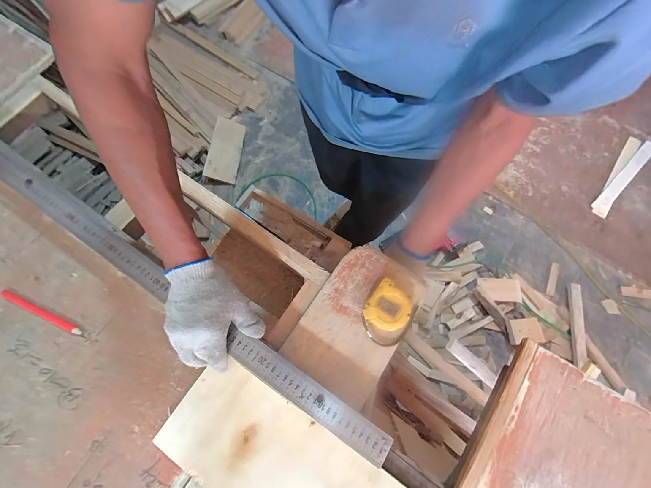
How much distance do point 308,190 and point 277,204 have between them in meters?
0.738

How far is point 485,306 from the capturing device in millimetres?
1192

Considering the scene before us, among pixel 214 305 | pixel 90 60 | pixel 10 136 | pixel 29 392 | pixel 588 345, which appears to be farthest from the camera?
pixel 588 345

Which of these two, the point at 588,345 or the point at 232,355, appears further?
the point at 588,345

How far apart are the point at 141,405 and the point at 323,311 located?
0.977ft

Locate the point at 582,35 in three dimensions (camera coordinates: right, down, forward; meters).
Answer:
(0.165, -0.133, 0.177)

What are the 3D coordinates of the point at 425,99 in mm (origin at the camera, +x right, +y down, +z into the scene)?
(120, -174, 334)

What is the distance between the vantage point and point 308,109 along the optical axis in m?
0.572

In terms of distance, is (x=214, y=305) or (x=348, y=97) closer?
(x=214, y=305)

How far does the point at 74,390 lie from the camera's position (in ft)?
1.356

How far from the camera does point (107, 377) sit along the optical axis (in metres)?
0.421

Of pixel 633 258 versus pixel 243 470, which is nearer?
pixel 243 470

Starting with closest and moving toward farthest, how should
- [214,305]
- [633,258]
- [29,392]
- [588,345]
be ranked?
1. [214,305]
2. [29,392]
3. [588,345]
4. [633,258]

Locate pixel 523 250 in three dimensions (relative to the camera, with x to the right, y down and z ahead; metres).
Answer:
(0.931, 0.029, 1.304)

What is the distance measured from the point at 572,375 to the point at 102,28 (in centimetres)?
69.5

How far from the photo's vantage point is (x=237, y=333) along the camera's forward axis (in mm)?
395

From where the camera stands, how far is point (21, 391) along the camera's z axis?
0.410 meters

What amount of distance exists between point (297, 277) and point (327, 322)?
0.177 metres

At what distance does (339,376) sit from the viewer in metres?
0.414

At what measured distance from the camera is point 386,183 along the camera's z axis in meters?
0.690

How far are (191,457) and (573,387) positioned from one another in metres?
0.544

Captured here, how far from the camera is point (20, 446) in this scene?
389 millimetres

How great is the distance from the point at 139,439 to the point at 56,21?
1.616 ft
